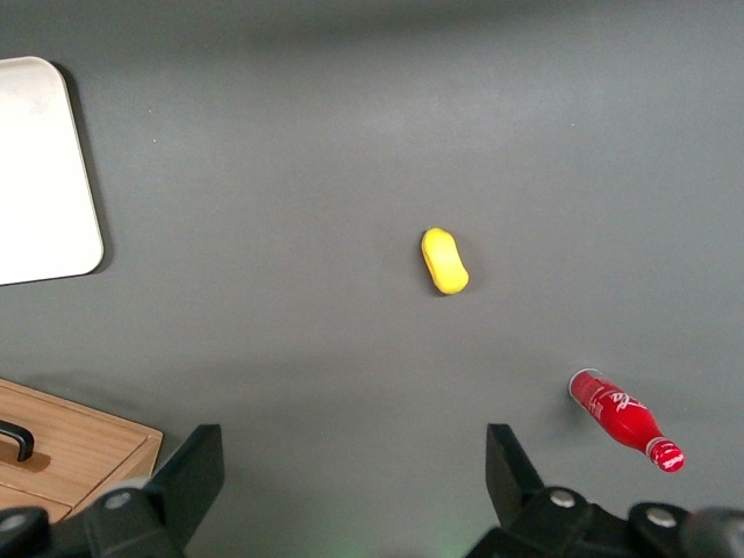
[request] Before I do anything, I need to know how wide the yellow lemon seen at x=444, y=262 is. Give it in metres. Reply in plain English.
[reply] The yellow lemon seen at x=444, y=262 is roughly 0.042 m across.
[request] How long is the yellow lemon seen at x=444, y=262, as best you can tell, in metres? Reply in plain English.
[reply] Tip to tip, the yellow lemon seen at x=444, y=262 measures about 0.086 m.
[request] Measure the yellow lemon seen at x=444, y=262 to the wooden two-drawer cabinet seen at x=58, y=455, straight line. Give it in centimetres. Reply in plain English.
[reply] In the real scene, the yellow lemon seen at x=444, y=262 and the wooden two-drawer cabinet seen at x=58, y=455 are separated by 49.6 cm, point to point.
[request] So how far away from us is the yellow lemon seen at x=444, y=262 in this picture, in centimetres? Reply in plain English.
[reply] The distance from the camera to the yellow lemon seen at x=444, y=262 is 54.1 cm.
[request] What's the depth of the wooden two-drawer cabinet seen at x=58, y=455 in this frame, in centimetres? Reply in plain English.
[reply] In camera coordinates, the wooden two-drawer cabinet seen at x=58, y=455 has a depth of 50.4 cm.
